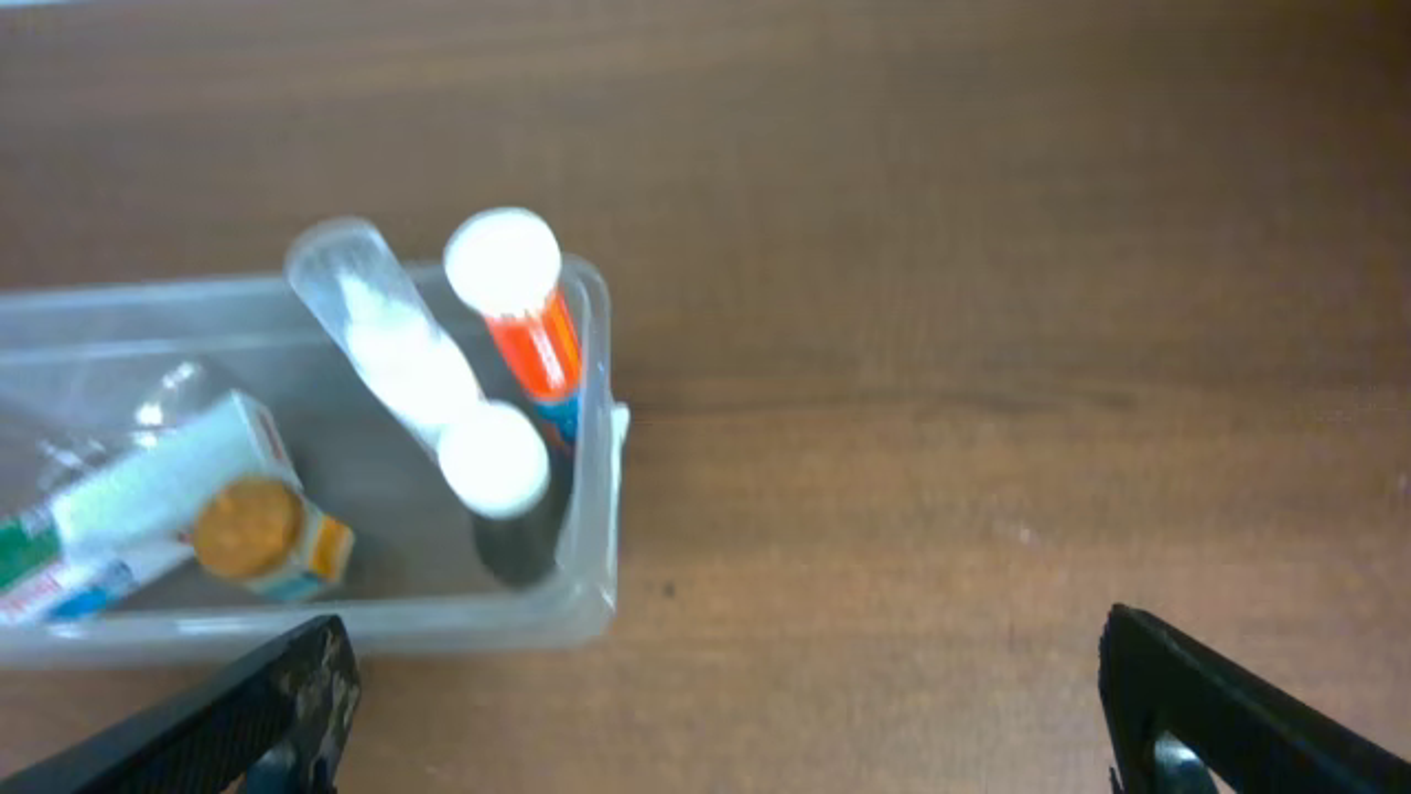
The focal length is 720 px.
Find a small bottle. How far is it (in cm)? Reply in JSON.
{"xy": [508, 477], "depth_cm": 21.1}
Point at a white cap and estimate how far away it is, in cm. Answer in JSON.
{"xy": [501, 250], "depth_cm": 22.0}
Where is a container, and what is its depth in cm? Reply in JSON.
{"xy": [95, 340], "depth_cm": 29.4}
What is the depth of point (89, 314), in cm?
28.1
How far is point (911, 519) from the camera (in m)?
0.31
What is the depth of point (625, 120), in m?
0.45
